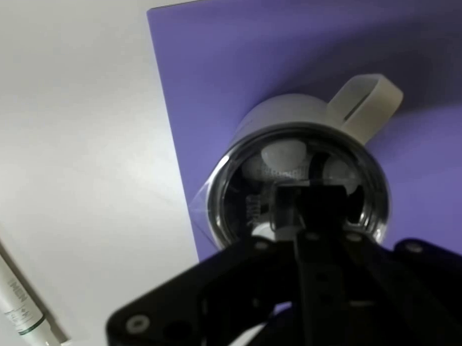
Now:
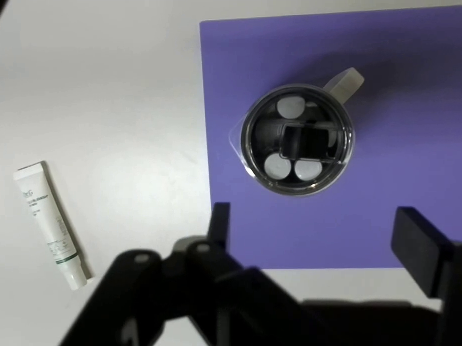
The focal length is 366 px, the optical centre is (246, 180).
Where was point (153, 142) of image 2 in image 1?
[111, 182]
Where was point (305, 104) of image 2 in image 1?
[308, 149]
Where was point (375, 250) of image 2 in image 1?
hidden
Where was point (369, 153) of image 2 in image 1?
[408, 176]
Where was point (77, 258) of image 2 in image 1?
[44, 324]
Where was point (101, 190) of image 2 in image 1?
[58, 244]
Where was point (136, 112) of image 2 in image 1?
[81, 144]
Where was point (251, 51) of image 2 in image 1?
[227, 47]
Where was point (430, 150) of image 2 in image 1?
out of view
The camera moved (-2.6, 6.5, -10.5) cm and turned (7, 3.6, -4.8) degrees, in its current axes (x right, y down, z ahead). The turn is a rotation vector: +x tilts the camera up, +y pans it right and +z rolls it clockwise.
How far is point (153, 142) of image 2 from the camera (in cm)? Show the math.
Same point in image 1: (111, 182)
Lens distortion: small
With the camera's turn undone = (111, 182) rotated by (-7, -3.6, 4.8) degrees = (82, 215)
Disparity in y = 215 − 142 = 73 px
Pixels from centre = 215 − 180 = 35 px
Depth = (focal length × move down − pixels from centre × move ahead) ÷ disparity = (366 × 6.5 − 35 × (-10.5)) ÷ 73 = (2379 − (-367.5)) ÷ 73 = 2746.5 ÷ 73 = 37.6 cm
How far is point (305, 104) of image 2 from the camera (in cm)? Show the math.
Same point in image 1: (308, 149)
Lens distortion: small
With the camera's turn undone = (308, 149) rotated by (-7, -3.6, 4.8) degrees = (285, 198)
Disparity in y = 198 − 104 = 94 px
Pixels from centre = 198 − 180 = 18 px
Depth = (focal length × move down − pixels from centre × move ahead) ÷ disparity = (366 × 6.5 − 18 × (-10.5)) ÷ 94 = (2379 − (-189)) ÷ 94 = 2568 ÷ 94 = 27.3 cm
